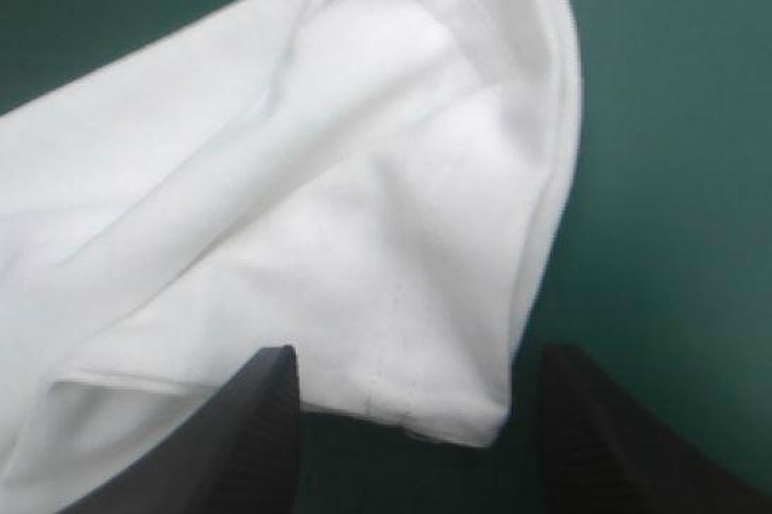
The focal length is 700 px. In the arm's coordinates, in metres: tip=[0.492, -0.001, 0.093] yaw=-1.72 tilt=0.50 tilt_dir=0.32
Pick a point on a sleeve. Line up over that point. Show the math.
Sleeve: at (422, 189)
Going straight down, the gripper lands at: (416, 394)
Offset right in the picture: about 0.001 m
Offset up in the picture: about 0.036 m
Picture right, in the arm's axes = (cos(yaw), sin(yaw)) = (cos(-1.72), sin(-1.72)) = (-0.149, -0.989)
Picture up, in the arm's axes = (-sin(yaw), cos(yaw)) = (0.989, -0.149)
Move = offset right * picture right + offset up * picture up = 0.001 * (-0.149, -0.989) + 0.036 * (0.989, -0.149) = (0.035, -0.006) m
Goal = tip + move = (0.492, -0.001) + (0.035, -0.006) = (0.527, -0.007) m
Length of the move = sqrt(0.035^2 + (-0.006)^2) = 0.036 m
Lined up to begin with (within 0.02 m)? 0.036 >= 0.02, so no
